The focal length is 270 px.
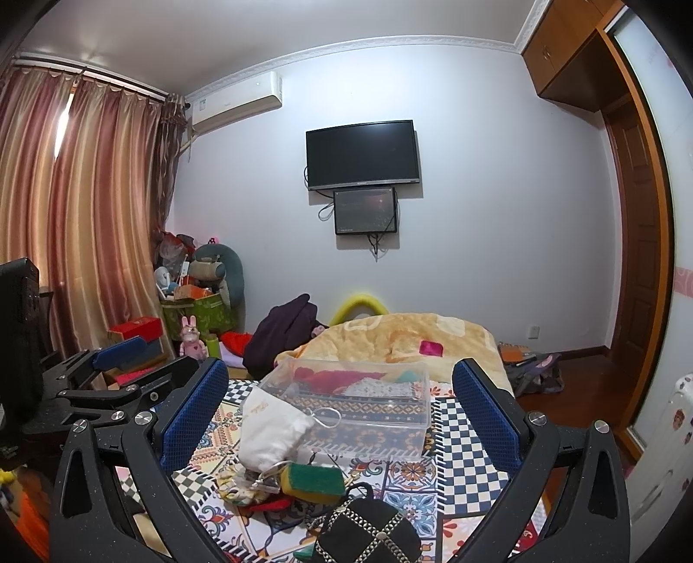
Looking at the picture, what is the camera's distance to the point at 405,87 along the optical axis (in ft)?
4.779

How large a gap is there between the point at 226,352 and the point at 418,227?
1.351 metres

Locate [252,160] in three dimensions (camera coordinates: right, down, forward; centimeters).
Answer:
(-65.7, -96.9, 181.7)

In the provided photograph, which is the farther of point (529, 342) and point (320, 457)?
point (529, 342)

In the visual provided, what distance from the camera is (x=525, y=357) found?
1274mm

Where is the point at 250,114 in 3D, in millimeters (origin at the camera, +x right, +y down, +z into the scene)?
(-712, -1396, 1760)

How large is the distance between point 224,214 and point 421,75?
185.2 cm

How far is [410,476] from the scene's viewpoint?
0.889 feet

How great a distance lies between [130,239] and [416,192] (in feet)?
6.675

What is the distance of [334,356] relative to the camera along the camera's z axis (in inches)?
36.89

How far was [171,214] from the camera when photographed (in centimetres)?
204.0

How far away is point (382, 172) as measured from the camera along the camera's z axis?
156.0 cm

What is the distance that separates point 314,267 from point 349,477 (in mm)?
1624

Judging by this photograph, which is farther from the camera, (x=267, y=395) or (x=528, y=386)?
(x=528, y=386)

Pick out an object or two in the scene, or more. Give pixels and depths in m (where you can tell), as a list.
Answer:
- clear plastic box (360,403)
- black chain-trimmed purse (368,537)
- patterned cloth (459,455): 0.288 m
- white drawstring pouch (271,429): 0.268 m

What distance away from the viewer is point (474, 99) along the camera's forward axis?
1.355 m

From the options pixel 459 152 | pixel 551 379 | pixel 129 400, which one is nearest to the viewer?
pixel 129 400

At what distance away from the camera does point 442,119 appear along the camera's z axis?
1451mm
